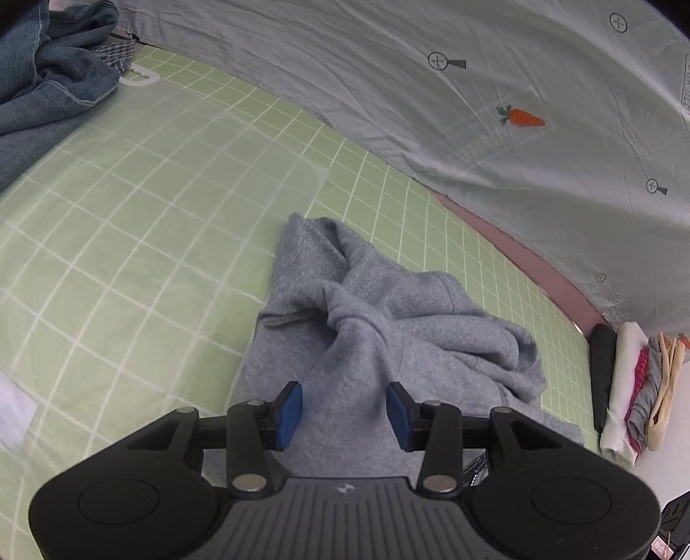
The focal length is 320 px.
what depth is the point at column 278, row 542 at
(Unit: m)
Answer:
0.044 meters
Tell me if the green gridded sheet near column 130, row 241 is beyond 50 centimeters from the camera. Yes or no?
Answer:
no
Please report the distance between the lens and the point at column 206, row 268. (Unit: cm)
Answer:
23.2 centimeters
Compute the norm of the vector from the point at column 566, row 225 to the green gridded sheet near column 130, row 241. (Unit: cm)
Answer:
65.1 centimeters
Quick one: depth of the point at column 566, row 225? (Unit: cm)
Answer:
47.7 centimeters
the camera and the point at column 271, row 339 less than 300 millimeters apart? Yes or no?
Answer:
yes
